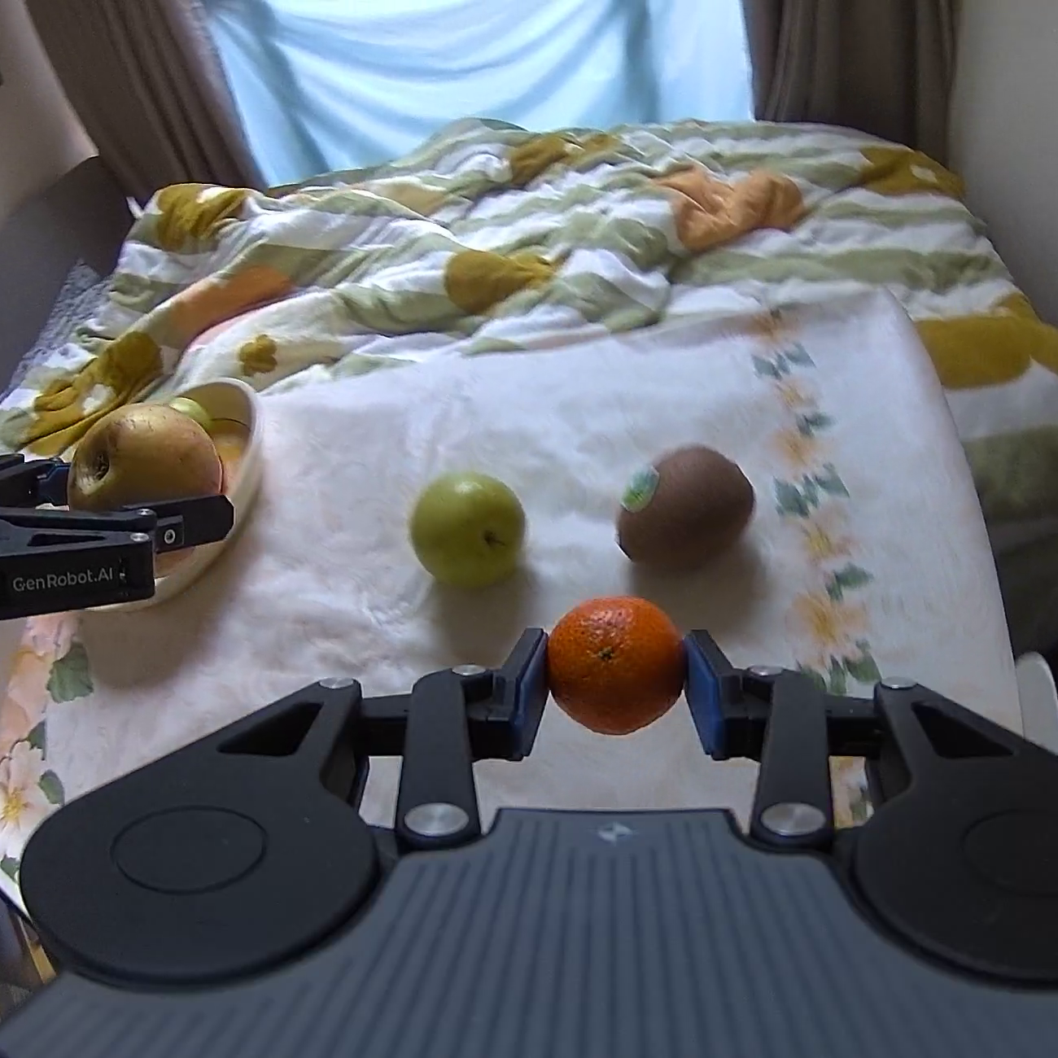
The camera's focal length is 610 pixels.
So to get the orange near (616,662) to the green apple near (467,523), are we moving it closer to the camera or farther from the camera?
farther

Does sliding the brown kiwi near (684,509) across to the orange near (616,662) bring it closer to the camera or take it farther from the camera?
closer

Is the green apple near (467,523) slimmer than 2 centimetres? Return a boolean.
false

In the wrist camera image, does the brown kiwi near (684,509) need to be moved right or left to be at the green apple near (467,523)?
left

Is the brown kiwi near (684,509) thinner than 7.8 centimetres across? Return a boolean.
true

